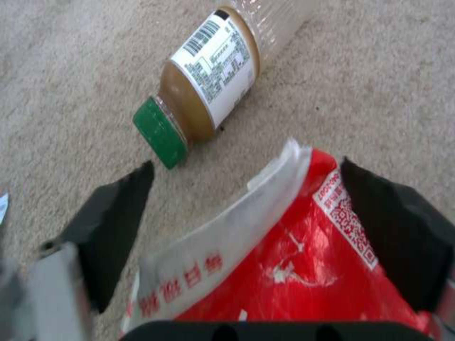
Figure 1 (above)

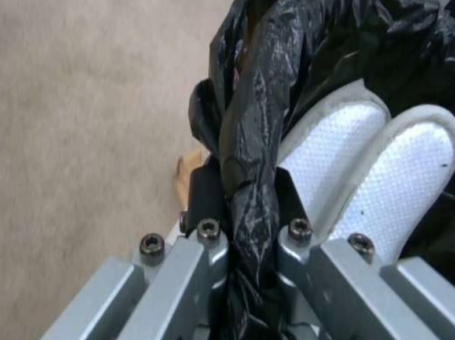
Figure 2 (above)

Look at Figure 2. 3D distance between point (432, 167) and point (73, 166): 24.6 in
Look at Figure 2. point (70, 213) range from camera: 21.6 in
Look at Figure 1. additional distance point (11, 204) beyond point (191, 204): 1.8 in
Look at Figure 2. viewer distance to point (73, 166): 23.6 in
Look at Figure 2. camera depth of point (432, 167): 7.7 in
